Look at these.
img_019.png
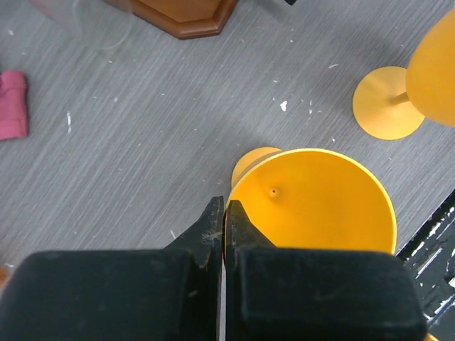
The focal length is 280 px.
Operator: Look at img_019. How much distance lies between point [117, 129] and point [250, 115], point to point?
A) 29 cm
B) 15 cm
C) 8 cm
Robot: B
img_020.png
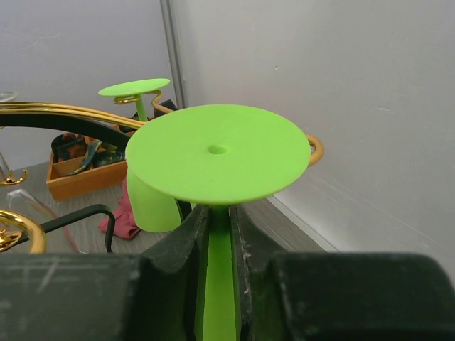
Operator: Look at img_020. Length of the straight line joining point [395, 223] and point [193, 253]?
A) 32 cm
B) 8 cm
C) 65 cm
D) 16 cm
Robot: A
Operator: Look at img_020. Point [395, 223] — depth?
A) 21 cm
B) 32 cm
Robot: B
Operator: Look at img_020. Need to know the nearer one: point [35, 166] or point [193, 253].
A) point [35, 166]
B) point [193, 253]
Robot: B
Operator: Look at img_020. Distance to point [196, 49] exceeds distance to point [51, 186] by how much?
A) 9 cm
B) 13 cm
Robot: B
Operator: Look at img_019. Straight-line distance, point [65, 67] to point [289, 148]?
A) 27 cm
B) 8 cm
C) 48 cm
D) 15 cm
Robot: A
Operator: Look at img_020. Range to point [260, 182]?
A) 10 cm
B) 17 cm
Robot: A
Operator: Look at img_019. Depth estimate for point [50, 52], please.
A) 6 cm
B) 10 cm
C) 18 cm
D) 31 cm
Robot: D
